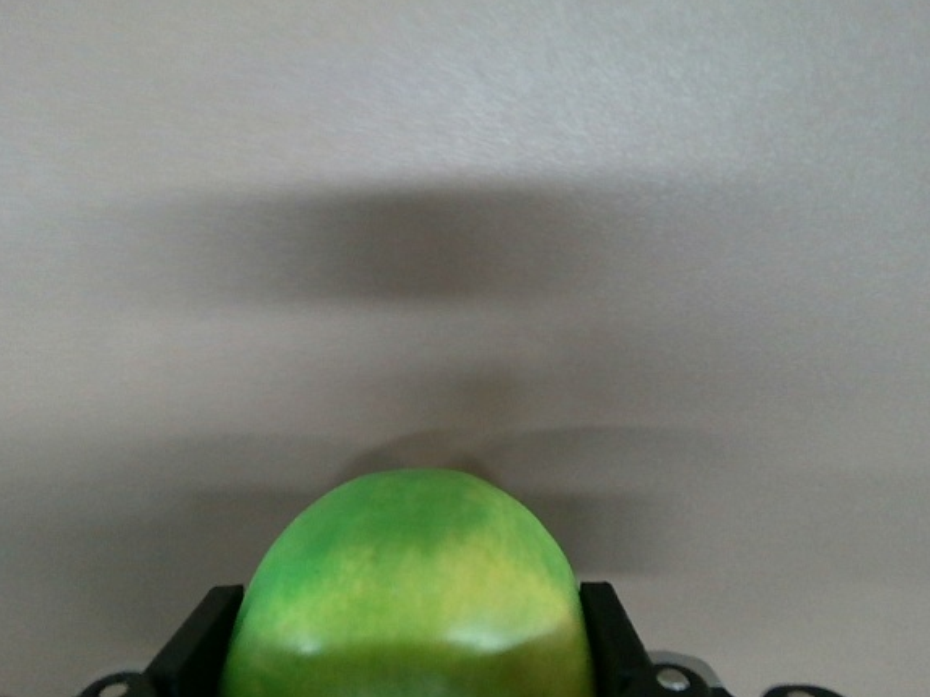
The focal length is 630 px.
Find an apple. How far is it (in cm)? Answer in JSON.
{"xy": [409, 628], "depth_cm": 11.3}
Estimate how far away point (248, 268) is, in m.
0.177
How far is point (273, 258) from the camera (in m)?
0.176
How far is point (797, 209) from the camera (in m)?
0.162
